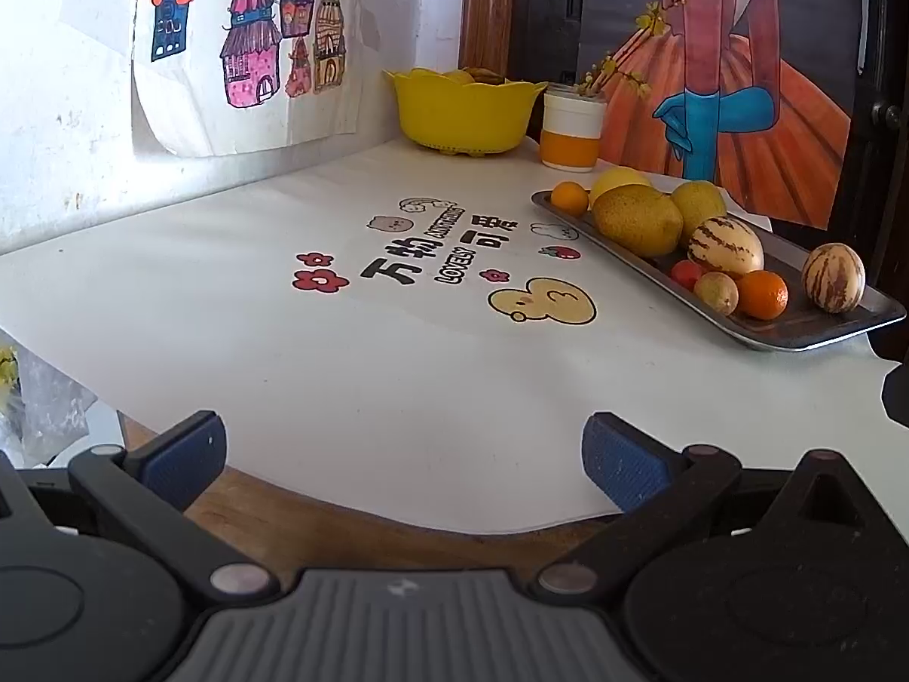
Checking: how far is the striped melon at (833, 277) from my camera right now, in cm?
Around 29.4 centimeters
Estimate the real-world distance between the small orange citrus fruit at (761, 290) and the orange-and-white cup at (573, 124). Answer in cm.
Around 41.3 centimeters
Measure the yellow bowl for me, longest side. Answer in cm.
Around 16.6 centimeters
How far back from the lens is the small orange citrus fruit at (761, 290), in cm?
Around 29.1 centimeters
